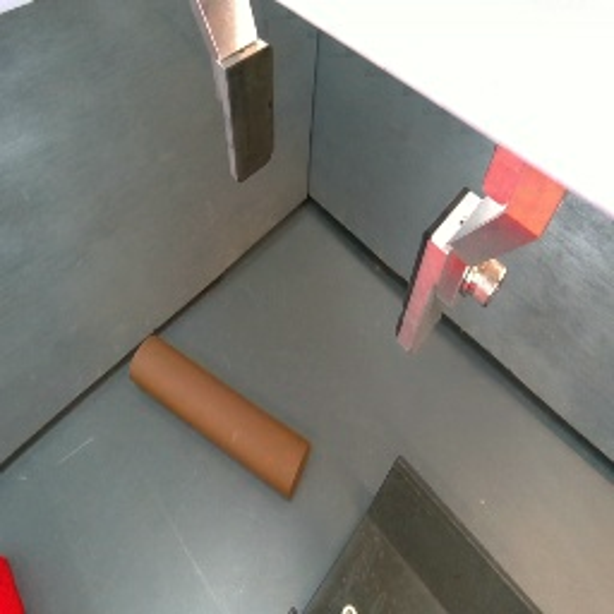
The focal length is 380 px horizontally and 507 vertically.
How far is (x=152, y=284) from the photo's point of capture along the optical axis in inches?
12.98

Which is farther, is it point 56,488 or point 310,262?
point 310,262

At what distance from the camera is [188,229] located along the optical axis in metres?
0.34

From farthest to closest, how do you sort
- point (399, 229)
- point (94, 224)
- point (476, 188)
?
point (399, 229), point (476, 188), point (94, 224)

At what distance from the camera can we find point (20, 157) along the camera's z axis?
0.28 m

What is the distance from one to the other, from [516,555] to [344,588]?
0.12 meters

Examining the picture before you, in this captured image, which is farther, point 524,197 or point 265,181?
point 265,181

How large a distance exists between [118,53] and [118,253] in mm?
123

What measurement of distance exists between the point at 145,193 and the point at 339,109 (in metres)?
0.21

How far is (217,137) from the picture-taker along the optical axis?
1.160 feet

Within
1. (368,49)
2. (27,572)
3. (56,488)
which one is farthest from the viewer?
(56,488)

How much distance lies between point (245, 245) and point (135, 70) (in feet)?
0.48

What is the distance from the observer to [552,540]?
258 millimetres

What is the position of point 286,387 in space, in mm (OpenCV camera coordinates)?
(-11, 49, 315)

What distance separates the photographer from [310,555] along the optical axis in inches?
10.08

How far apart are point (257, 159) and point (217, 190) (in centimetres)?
18.6

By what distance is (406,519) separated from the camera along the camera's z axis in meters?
0.25

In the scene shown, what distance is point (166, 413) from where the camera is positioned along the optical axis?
0.30 metres

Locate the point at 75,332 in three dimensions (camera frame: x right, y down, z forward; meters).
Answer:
(-0.181, 0.014, 0.300)

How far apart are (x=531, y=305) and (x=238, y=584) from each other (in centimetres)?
27.3

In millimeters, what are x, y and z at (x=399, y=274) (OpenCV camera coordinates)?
(95, -25, 358)

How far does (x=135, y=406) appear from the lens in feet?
1.01

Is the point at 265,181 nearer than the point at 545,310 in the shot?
No
